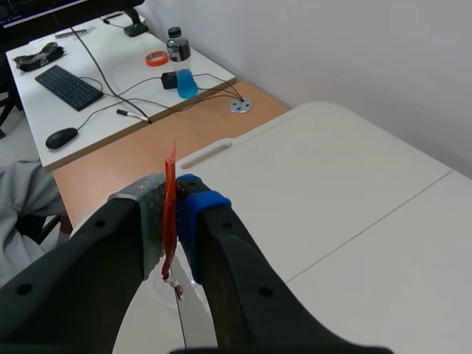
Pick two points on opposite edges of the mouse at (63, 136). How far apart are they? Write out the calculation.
True span ≈ 10.1 cm
Endpoints: (47, 145), (76, 130)
Apparent span = √((76 − 47)² + (145 − 130)²) = 33 px
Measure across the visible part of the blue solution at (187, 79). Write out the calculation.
True span ≈ 9.4 cm
Endpoints: (187, 69), (187, 98)
Apparent span = 98 − 69 = 29 px
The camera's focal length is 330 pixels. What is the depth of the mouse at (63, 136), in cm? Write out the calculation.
Distance = focal length × true span / apparent span = 330 × 10.1 / 33 = 101.0 cm
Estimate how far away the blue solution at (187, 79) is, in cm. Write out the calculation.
Distance = focal length × true span / apparent span = 330 × 9.4 / 29 = 107.0 cm
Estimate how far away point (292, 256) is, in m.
0.436
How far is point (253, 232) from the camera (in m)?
0.471
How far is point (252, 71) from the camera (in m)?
1.087
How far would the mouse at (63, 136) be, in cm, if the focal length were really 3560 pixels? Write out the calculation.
Distance = focal length × true span / apparent span = 3560 × 10.1 / 33 = 1089.6 cm
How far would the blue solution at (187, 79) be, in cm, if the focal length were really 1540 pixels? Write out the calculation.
Distance = focal length × true span / apparent span = 1540 × 9.4 / 29 = 499.2 cm
